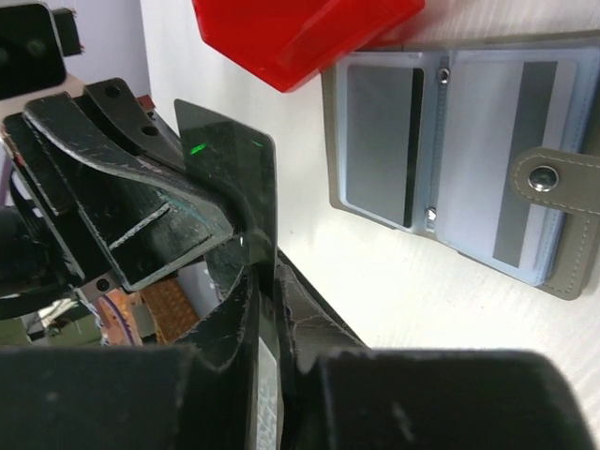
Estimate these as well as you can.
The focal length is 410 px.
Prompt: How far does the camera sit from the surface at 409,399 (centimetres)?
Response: About 3 cm.

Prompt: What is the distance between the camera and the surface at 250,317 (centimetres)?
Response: It's roughly 9 cm from the lens.

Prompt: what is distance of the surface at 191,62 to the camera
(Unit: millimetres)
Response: Depth: 482 mm.

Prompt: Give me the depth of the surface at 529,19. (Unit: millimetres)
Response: 168 mm.

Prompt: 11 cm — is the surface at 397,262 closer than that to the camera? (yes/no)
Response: no

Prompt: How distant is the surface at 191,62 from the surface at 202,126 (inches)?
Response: Looks like 16 in.

